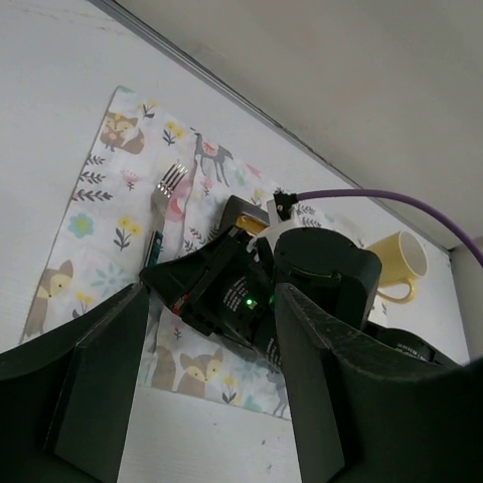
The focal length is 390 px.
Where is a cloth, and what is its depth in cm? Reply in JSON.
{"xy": [104, 233], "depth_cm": 41.7}
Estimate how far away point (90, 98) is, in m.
0.468
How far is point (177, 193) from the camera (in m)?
0.498
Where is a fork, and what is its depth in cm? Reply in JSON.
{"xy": [177, 171], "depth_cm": 51.2}
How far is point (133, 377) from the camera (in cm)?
12.5
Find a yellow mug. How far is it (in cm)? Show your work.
Position in the image: (400, 254)
Opposite edges: (392, 235), (409, 301)
Size in pixels = √((409 - 392)² + (301 - 235)²) = 68 px
True size ≈ 10.5 cm
Depth = focal length · true size / size in pixels = 390 · 10.5 / 68 = 60.2 cm
